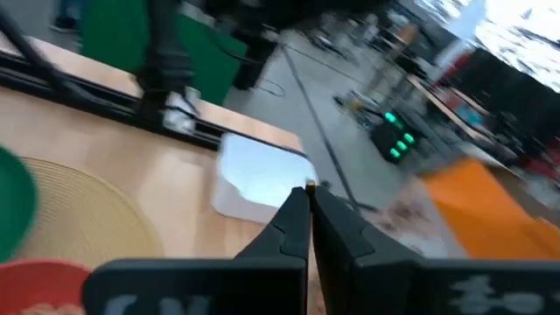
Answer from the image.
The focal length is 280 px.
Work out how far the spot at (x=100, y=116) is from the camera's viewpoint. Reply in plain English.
Looking through the camera, the spot at (x=100, y=116) is about 20.7 inches away.
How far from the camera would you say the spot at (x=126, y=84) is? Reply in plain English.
The distance from the camera to the spot at (x=126, y=84) is 24.5 inches.
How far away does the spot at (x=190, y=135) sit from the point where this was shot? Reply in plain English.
The depth of the spot at (x=190, y=135) is 22.8 inches.
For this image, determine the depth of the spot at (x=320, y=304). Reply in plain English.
The camera sees the spot at (x=320, y=304) at a depth of 13.0 inches.
